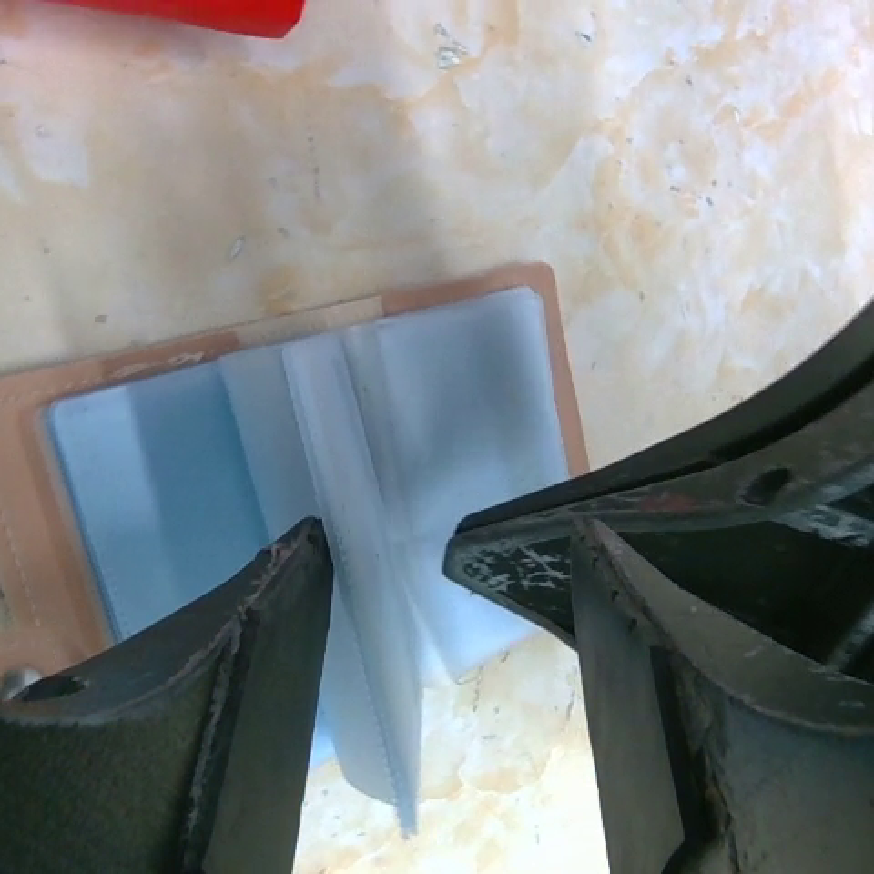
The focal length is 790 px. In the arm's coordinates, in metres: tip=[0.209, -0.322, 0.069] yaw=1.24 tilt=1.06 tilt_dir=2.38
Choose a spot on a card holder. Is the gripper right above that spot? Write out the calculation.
Card holder: pixel (139, 494)
Going straight down, the gripper lands at: (314, 523)
Gap right in the picture ≈ -0.043 m
Gap up in the picture ≈ 0.008 m
Picture right, in the arm's axes = (cos(yaw), sin(yaw)) = (cos(1.24), sin(1.24)) = (0.325, 0.946)
Picture up, in the arm's axes = (-sin(yaw), cos(yaw)) = (-0.946, 0.325)
Move = gap right × picture right + gap up × picture up = -0.043 × (0.325, 0.946) + 0.008 × (-0.946, 0.325) = (-0.022, -0.038) m
Goal = tip + move = (0.209, -0.322) + (-0.022, -0.038) = (0.187, -0.360) m
Length of the move = √((-0.022)² + (-0.038)²) = 0.044 m
Lined up (within 0.02 m)? 0.044 ≥ 0.02, so no
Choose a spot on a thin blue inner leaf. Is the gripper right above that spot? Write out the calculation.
Thin blue inner leaf: pixel (366, 601)
Going straight down, the gripper lands at: (314, 523)
Gap right in the picture ≈ 0.006 m
Gap up in the picture ≈ -0.017 m
Picture right, in the arm's axes = (cos(yaw), sin(yaw)) = (cos(1.24), sin(1.24)) = (0.325, 0.946)
Picture up, in the arm's axes = (-sin(yaw), cos(yaw)) = (-0.946, 0.325)
Move = gap right × picture right + gap up × picture up = 0.006 × (0.325, 0.946) + (-0.017) × (-0.946, 0.325) = (0.018, 0.000) m
Goal = tip + move = (0.209, -0.322) + (0.018, 0.000) = (0.227, -0.322) m
Length of the move = √(0.018² + 0.000²) = 0.018 m
Lined up (within 0.02 m)? 0.018 < 0.02, so yes
